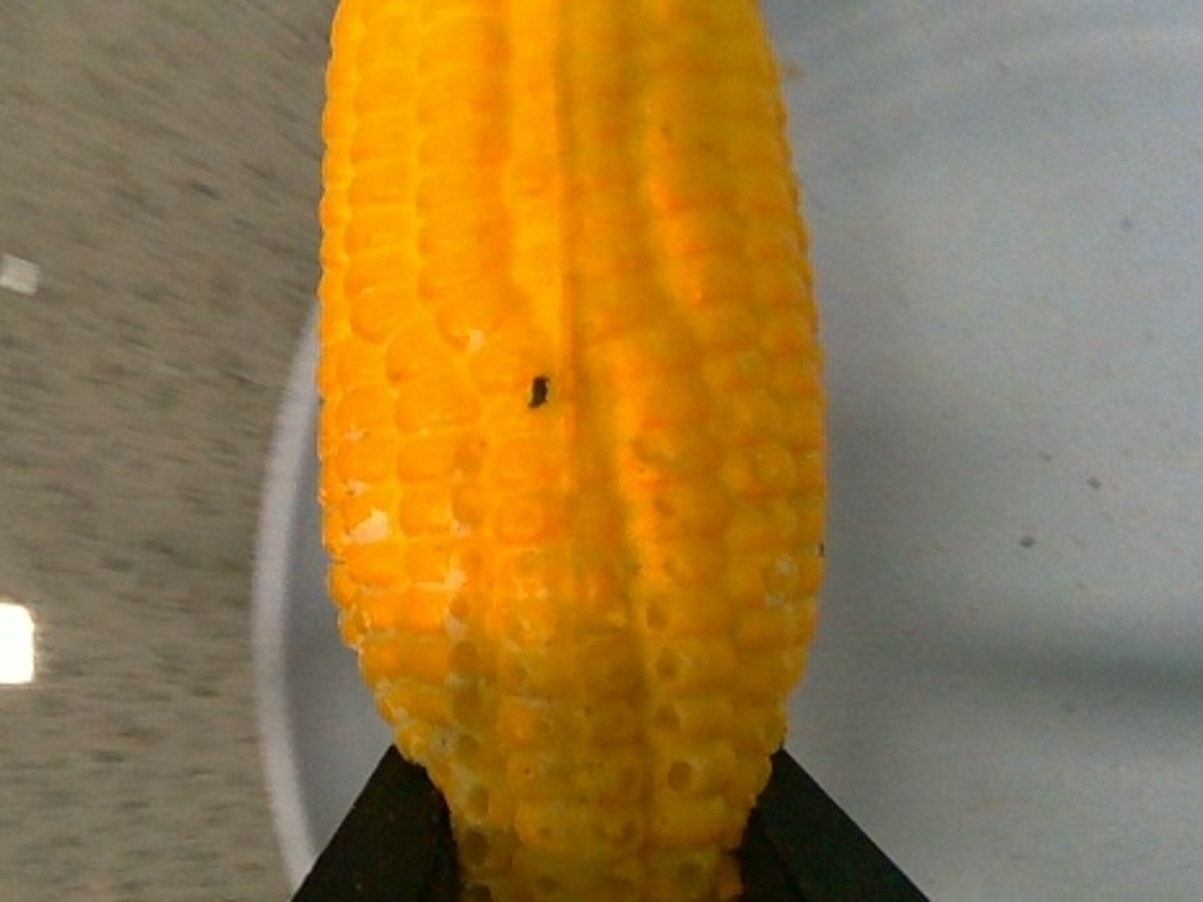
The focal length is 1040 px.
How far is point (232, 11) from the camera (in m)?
0.17
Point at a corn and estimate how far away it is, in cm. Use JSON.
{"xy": [572, 391], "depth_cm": 7.5}
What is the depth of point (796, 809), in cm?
7.7
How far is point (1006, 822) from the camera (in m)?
0.14
